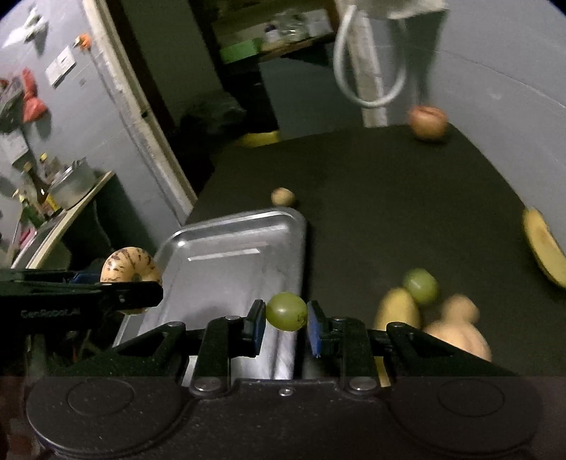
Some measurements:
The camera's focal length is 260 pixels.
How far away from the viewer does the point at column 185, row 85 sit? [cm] approx. 155.4 cm
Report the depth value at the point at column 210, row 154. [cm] approx. 164.4 cm
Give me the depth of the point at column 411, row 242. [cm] approx. 24.5 cm
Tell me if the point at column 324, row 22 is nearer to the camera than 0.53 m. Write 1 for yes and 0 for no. 0
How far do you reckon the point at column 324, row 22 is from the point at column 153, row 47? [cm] approx. 118.1 cm
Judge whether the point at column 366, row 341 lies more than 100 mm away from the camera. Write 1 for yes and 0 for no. 0
